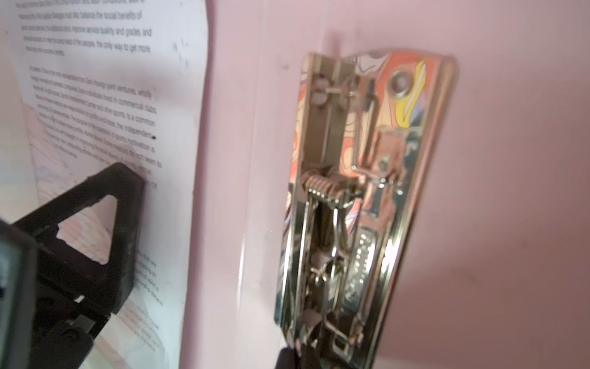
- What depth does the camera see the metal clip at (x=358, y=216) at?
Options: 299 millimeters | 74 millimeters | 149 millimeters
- 74 millimeters
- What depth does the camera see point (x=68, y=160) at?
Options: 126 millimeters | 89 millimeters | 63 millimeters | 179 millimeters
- 179 millimeters
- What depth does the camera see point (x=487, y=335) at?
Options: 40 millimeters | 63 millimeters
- 63 millimeters
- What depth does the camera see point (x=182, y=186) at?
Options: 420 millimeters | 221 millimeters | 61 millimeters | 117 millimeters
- 117 millimeters
